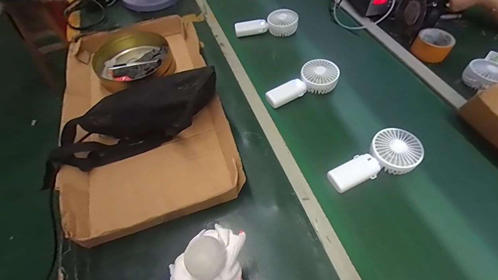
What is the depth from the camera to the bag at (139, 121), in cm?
54.2
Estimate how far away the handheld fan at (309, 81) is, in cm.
63.5
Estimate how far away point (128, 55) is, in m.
0.655
